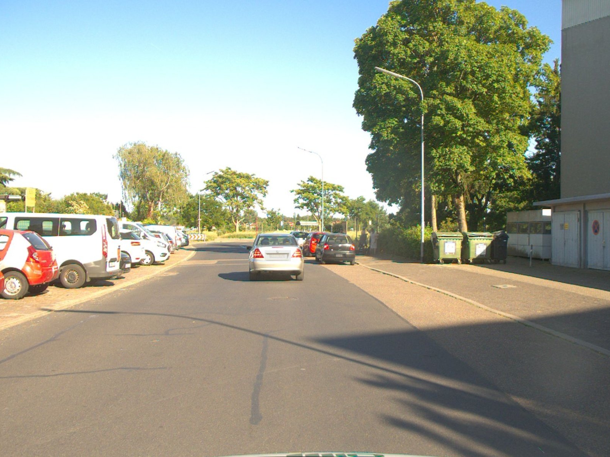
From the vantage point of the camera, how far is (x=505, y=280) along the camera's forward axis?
18.9m

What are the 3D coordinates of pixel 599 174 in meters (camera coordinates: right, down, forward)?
(18.03, -3.17, 37.81)

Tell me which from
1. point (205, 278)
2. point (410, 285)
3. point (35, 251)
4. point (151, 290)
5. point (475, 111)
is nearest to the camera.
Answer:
point (35, 251)

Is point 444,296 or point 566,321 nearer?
point 566,321

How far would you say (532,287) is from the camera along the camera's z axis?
1666cm

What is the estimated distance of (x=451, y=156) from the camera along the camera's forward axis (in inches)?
1177

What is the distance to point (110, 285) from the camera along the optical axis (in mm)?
18174

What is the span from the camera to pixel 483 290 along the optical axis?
16.4 m

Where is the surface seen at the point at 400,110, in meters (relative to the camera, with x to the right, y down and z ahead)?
(5.10, -6.03, 32.95)

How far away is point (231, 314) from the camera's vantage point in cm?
1137

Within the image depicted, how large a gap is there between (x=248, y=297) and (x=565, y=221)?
17855mm

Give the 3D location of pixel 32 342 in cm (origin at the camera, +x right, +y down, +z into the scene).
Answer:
(-382, 152, 862)

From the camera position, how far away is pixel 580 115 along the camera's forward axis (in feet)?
128

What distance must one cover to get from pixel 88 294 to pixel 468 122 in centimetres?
2027

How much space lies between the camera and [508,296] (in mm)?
14923

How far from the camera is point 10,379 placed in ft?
21.2

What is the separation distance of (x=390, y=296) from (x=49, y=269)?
8.05 meters

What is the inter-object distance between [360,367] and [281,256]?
37.0 feet

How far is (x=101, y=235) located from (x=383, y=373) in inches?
483

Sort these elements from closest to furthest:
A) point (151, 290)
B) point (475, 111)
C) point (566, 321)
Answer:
point (566, 321)
point (151, 290)
point (475, 111)

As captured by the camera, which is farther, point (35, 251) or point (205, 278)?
point (205, 278)

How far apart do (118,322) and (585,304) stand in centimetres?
950

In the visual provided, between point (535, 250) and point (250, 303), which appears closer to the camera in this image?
point (250, 303)
